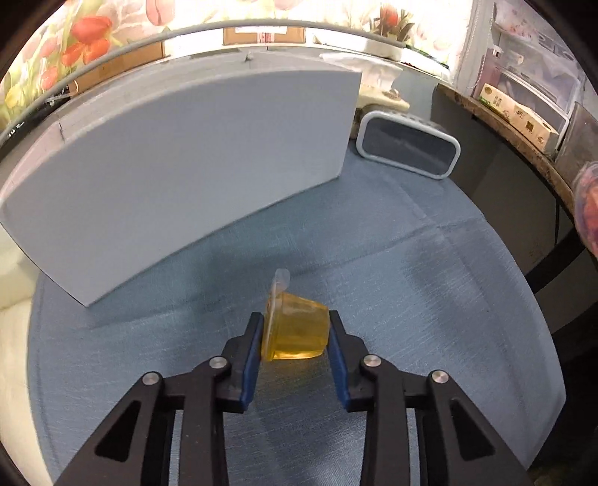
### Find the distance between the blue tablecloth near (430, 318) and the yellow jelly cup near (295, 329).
roughly 0.115 m

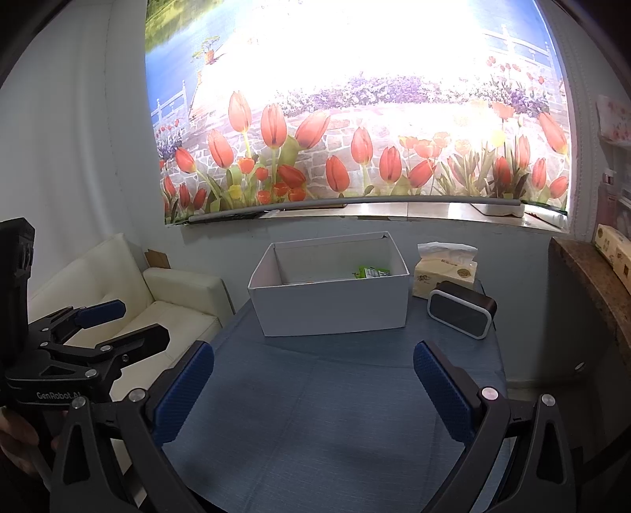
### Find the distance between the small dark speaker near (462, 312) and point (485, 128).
roughly 0.465 m

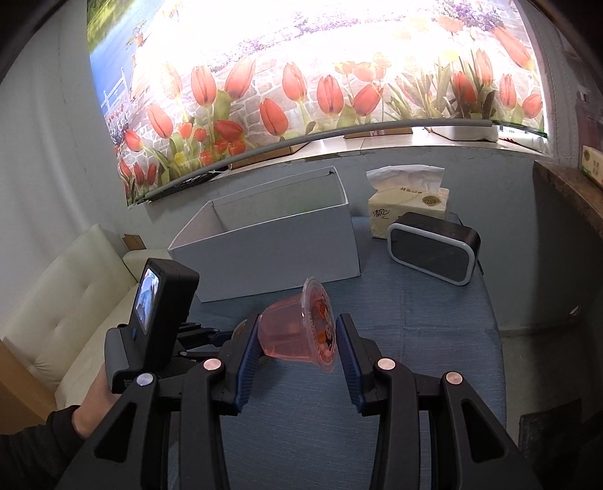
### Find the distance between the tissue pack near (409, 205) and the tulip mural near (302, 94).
roughly 0.348 m

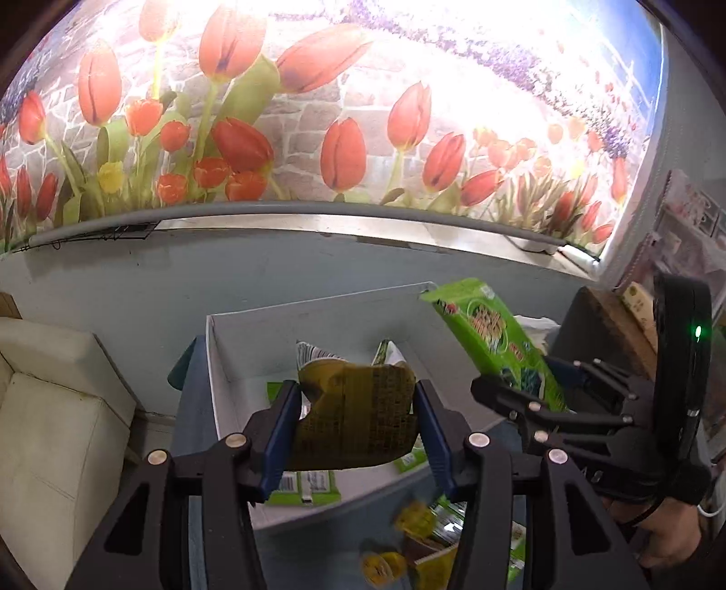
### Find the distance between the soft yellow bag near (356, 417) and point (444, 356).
roughly 0.290 m

